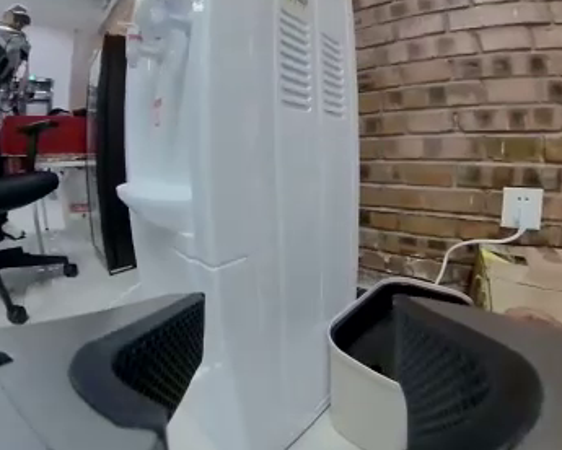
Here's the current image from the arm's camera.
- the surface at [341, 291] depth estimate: 0.397 m
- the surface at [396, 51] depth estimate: 0.463 m
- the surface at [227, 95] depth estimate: 0.187 m
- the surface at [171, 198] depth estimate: 0.229 m
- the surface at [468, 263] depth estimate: 0.492 m
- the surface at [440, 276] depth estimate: 0.531 m
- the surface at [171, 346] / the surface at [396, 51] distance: 0.678 m
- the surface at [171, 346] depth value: 0.077 m
